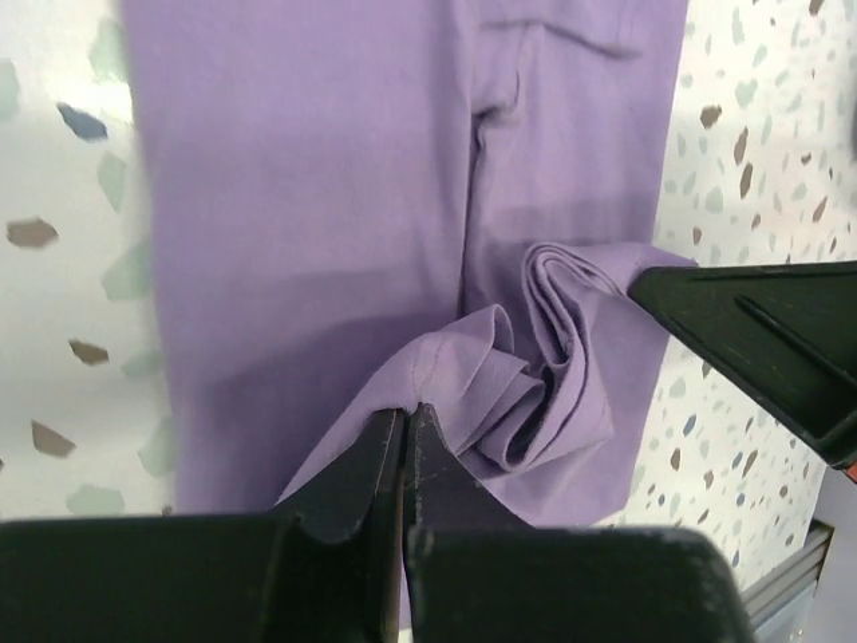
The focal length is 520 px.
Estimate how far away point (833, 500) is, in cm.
59.5
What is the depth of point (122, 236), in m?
0.147
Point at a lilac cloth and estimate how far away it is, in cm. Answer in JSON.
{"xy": [364, 164], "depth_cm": 17.3}
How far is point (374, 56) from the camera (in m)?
0.165
